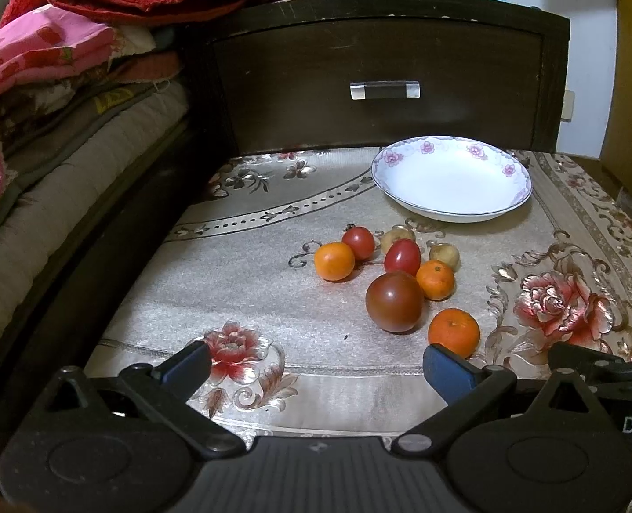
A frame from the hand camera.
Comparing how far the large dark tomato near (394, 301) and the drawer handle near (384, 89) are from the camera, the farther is the drawer handle.
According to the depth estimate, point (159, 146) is 384 millimetres from the camera.
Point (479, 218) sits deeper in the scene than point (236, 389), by 68 millimetres.
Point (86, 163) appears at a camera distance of 256 millimetres.
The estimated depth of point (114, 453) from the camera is 47 millimetres.
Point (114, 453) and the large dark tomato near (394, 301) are 189 millimetres apart.
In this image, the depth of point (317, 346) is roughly 229 millimetres.
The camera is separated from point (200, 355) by 119 millimetres.
